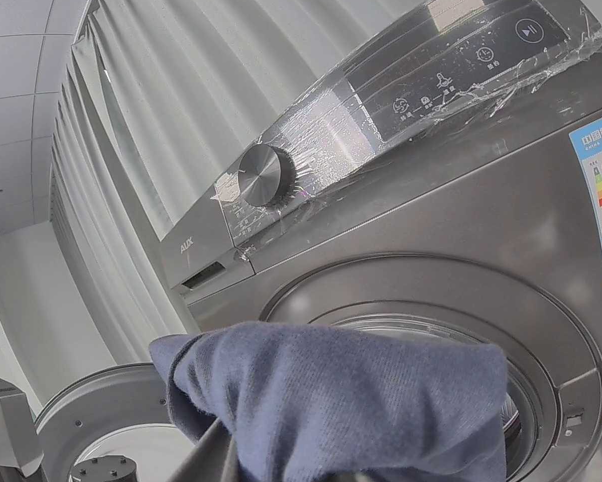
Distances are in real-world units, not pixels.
How far apart, point to point, are the spot at 445,281 and the spot at 241,66?
=> Approx. 1.03 m
Find the real distance, not the image one, between the spot at 212,315 and the spot at 83,66.
=> Approx. 2.03 m
Distance of the spot at 71,311 from the lens?
=> Approx. 2.82 m
How far does the camera sit from the spot at 137,267?
=> Approx. 1.33 m
What's the distance from my viewpoint to the spot at 212,315?
=> Approx. 0.39 m
From the camera, how far is the spot at 241,66?
=> Approx. 0.88 m
Along the camera's optical axis, how much farther is the spot at 85,60 than the spot at 445,281?
=> Approx. 1.00 m
distance camera the spot at 83,66
=> Approx. 1.21 m
